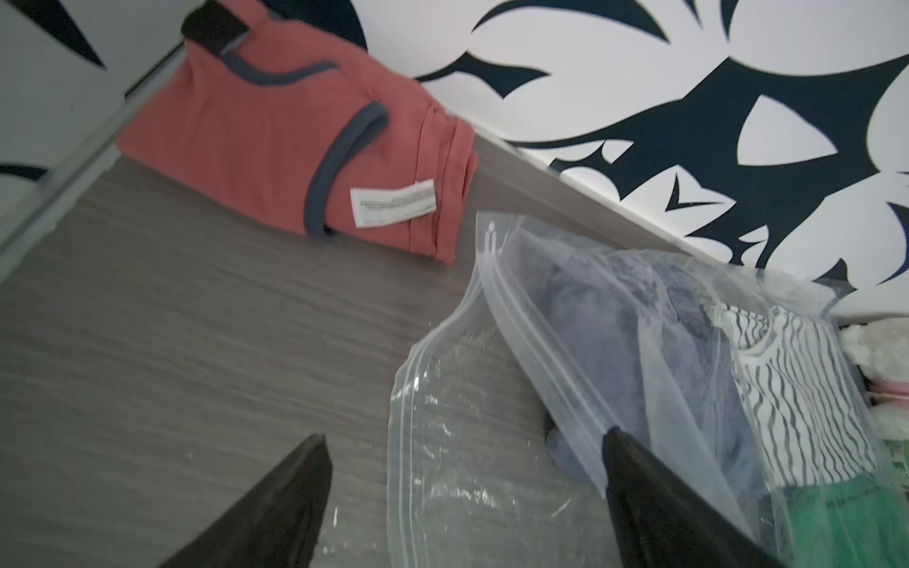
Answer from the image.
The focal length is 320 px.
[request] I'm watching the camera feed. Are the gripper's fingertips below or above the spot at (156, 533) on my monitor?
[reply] above
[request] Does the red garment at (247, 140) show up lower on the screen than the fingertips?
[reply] no
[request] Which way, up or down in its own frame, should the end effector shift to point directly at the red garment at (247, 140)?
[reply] up
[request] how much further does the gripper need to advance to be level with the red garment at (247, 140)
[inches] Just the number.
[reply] 8.3
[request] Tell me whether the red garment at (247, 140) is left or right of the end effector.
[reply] left
